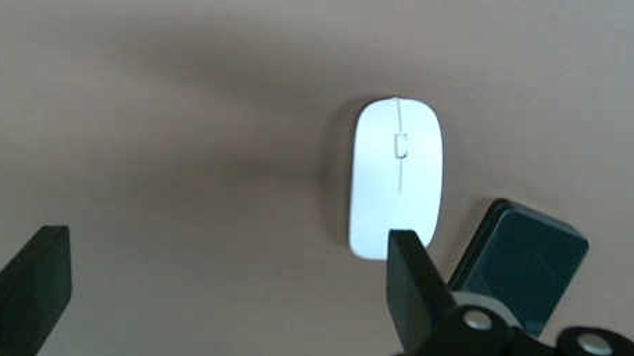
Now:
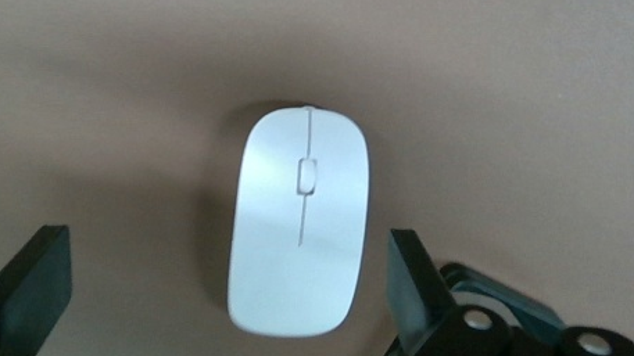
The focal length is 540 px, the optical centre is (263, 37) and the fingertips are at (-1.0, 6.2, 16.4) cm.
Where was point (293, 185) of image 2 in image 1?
[392, 152]
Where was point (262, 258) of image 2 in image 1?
[374, 203]
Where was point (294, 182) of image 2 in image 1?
[392, 150]
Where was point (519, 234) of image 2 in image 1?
[544, 174]
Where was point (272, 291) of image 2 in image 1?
[381, 226]
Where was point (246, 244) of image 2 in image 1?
[361, 195]
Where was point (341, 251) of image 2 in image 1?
[427, 195]
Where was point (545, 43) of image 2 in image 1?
[553, 38]
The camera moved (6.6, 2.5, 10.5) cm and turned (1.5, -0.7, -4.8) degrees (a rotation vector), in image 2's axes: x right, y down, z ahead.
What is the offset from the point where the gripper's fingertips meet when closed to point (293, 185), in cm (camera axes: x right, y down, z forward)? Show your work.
Match in image 1: (392, 152)
Lens distortion: small
Corrected for the turn = (392, 152) rotated by (-1.5, 0.7, 4.8) degrees = (389, 178)
Parallax in x = 389 - 293 = 96 px
Pixels from centre = 389 - 263 = 126 px
Depth = (focal length * move right - pixels from centre * move ahead) / parallax = (540 * 6.6 - 126 * 10.5) / 96 = (3564 - 1323) / 96 = 2241 / 96 = 23.3 cm
Right of the camera = (x - centre x) * depth / focal length = (293 - 263) * 23.3 / 540 = 1.3 cm
Down from the camera = (y - centre y) * depth / focal length = (185 - 37) * 23.3 / 540 = 6.4 cm
Offset = (right, down, depth) - fingertips = (1.3, 6.4, 23.3) - (-1.0, 6.2, 16.4) = (2.3, 0.2, 6.9) cm
Between the fingers? no
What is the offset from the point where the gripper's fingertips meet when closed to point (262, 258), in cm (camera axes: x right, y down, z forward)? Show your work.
Match in image 1: (374, 203)
Lens distortion: small
Corrected for the turn = (374, 203) rotated by (-1.5, 0.7, 4.8) degrees = (367, 228)
Parallax in x = 367 - 262 = 105 px
Pixels from centre = 367 - 263 = 104 px
Depth = (focal length * move right - pixels from centre * move ahead) / parallax = (540 * 6.6 - 104 * 10.5) / 105 = (3564 - 1092) / 105 = 2472 / 105 = 23.5 cm
Right of the camera = (x - centre x) * depth / focal length = (262 - 263) * 23.5 / 540 = 0.0 cm
Down from the camera = (y - centre y) * depth / focal length = (258 - 37) * 23.5 / 540 = 9.6 cm
Offset = (right, down, depth) - fingertips = (0.0, 9.6, 23.5) - (-1.0, 6.2, 16.4) = (1.0, 3.4, 7.1) cm
Between the fingers? no
